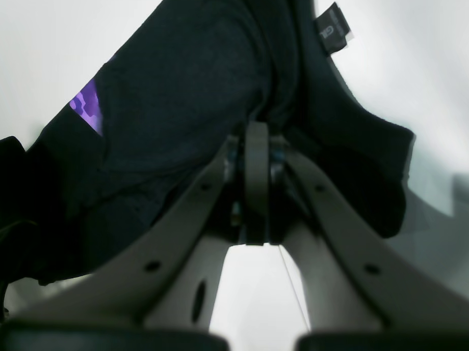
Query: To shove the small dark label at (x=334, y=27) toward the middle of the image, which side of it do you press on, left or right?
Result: Right
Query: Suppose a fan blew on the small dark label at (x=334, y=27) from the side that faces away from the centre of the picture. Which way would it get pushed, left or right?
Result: Left
